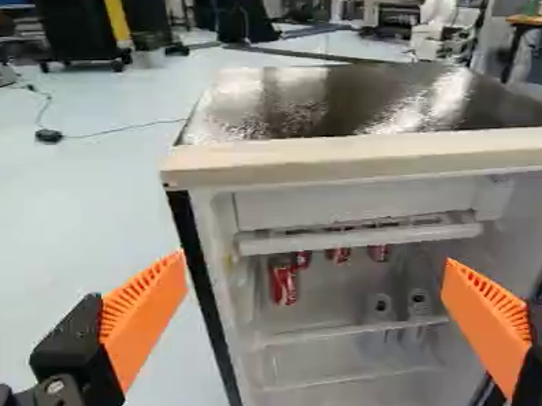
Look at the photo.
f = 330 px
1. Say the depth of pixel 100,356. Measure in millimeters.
roughly 122 millimeters
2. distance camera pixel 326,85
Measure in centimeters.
roughly 48.9 centimeters
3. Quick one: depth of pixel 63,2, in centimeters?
roughly 362.1 centimeters
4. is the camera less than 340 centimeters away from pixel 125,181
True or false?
true
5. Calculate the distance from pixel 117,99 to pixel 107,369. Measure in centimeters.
roughly 354.3 centimeters
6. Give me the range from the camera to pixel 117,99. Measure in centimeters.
roughly 323.4 centimeters
